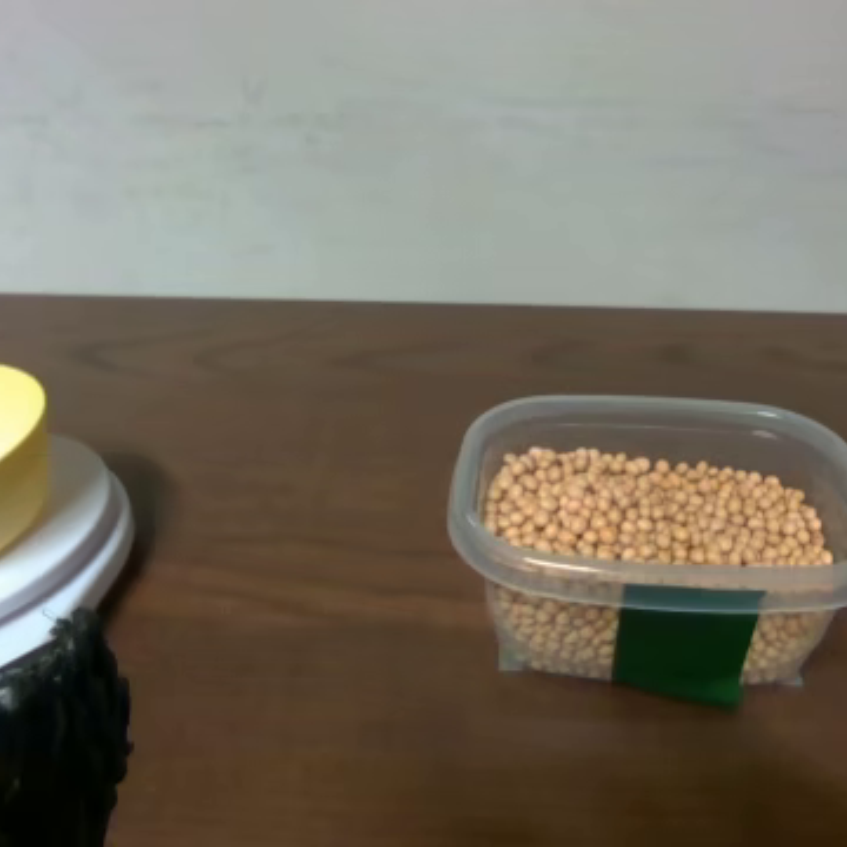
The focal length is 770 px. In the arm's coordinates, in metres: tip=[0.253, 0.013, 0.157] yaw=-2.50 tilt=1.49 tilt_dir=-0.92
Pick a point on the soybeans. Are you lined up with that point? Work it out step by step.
Soybeans: pixel (657, 509)
Where the gripper would land if lowered vertically: below the image
Gap right in the image ≈ 0.064 m
Gap up in the image ≈ 0.182 m
Image right, in the arm's axes = (cos(yaw), sin(yaw)) = (cos(-2.50), sin(-2.50)) = (-0.801, -0.598)
Image up, in the arm's axes = (-sin(yaw), cos(yaw)) = (0.598, -0.801)
Move = gap right · image right + gap up · image up = 0.064 · (-0.801, -0.598) + 0.182 · (0.598, -0.801) = (0.058, -0.184) m
New position = tip + move = (0.253, 0.013) + (0.058, -0.184) = (0.311, -0.171) m
Length of the move = √(0.058² + (-0.184)²) = 0.193 m
Lined up (within 0.02 m)? 0.193 ≥ 0.02, so no
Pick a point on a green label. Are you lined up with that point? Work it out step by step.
Green label: pixel (688, 648)
Where the gripper would land if lowered vertically: below the image
Gap right in the image ≈ 0.067 m
Gap up in the image ≈ 0.132 m
Image right, in the arm's axes = (cos(yaw), sin(yaw)) = (cos(-2.50), sin(-2.50)) = (-0.801, -0.598)
Image up, in the arm's axes = (-sin(yaw), cos(yaw)) = (0.598, -0.801)
Move = gap right · image right + gap up · image up = 0.067 · (-0.801, -0.598) + 0.132 · (0.598, -0.801) = (0.025, -0.146) m
New position = tip + move = (0.253, 0.013) + (0.025, -0.146) = (0.278, -0.133) m
Length of the move = √(0.025² + (-0.146)²) = 0.148 m
Lined up (within 0.02 m)? 0.148 ≥ 0.02, so no
